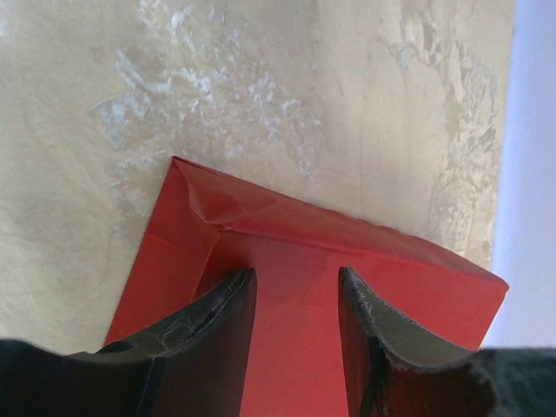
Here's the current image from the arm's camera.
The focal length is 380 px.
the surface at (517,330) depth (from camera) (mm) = 434
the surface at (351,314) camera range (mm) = 99
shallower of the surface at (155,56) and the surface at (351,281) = surface at (351,281)
